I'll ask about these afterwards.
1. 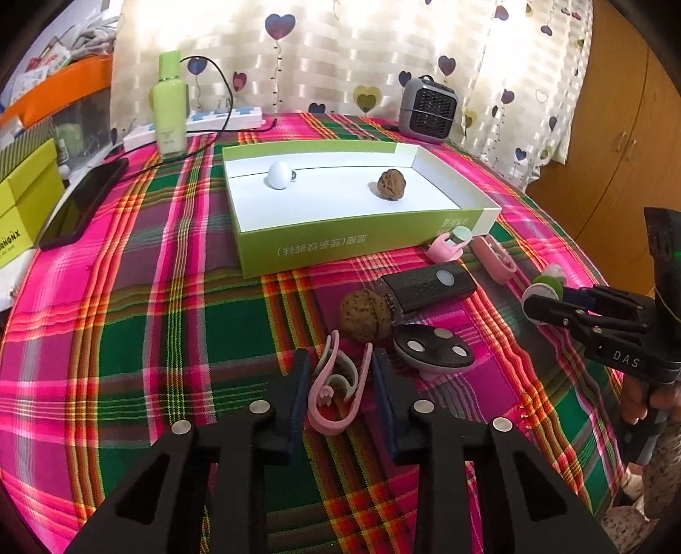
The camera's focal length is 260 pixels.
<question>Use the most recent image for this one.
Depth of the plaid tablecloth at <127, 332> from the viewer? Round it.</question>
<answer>Approx. 12 cm.</answer>
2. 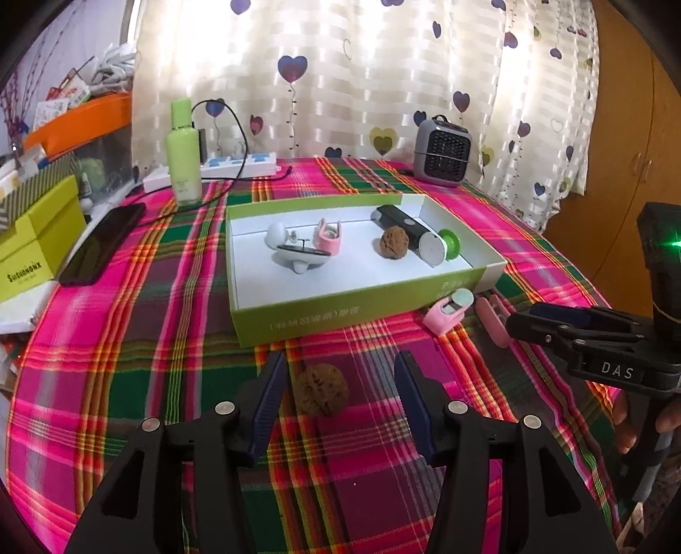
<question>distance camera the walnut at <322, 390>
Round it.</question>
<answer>Approx. 13 cm.</answer>
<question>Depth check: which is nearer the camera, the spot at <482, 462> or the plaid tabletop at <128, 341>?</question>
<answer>The spot at <482, 462>.</answer>
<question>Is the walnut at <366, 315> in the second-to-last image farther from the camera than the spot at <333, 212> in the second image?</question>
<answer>Nope.</answer>
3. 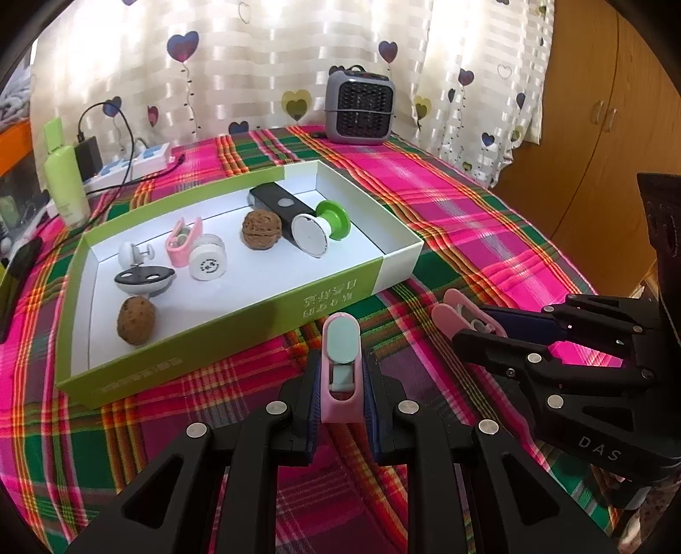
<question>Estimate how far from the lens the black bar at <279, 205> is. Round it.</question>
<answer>Approx. 20 cm.</answer>
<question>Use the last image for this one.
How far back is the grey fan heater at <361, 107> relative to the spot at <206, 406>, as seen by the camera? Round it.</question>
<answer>Approx. 23 cm.</answer>
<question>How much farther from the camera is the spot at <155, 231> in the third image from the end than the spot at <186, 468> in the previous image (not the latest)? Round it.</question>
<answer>7 cm.</answer>
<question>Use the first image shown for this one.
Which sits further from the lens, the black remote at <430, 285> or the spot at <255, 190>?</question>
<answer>The spot at <255, 190>.</answer>
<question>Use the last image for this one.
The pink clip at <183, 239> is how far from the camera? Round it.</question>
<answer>Approx. 18 cm.</answer>
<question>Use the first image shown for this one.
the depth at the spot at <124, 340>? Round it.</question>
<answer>Approx. 11 cm.</answer>
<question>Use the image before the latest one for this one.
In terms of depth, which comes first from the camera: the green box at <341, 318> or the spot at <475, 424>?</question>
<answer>The spot at <475, 424>.</answer>
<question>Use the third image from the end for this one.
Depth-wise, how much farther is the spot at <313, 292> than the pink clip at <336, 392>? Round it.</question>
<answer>Approx. 4 cm.</answer>
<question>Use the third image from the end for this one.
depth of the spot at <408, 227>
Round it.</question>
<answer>Approx. 18 cm.</answer>
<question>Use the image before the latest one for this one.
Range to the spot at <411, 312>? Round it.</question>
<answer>Approx. 20 cm.</answer>
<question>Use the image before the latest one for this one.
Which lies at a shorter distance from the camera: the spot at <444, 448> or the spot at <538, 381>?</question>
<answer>The spot at <444, 448>.</answer>
